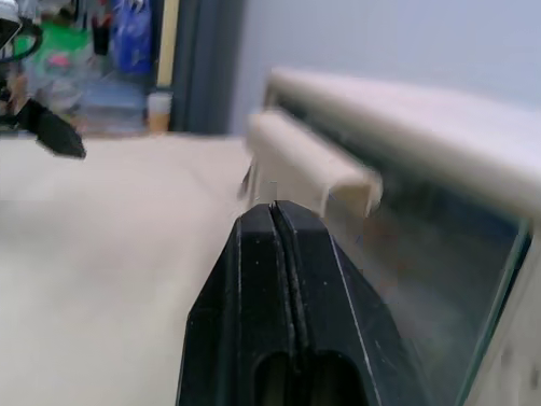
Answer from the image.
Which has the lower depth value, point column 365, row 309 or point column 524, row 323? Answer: point column 365, row 309
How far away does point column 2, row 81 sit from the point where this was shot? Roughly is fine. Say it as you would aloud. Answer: thirty-two centimetres
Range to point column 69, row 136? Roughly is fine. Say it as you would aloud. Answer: thirty-four centimetres
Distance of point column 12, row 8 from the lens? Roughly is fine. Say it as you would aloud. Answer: thirty centimetres
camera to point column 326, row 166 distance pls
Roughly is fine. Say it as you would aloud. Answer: nineteen centimetres
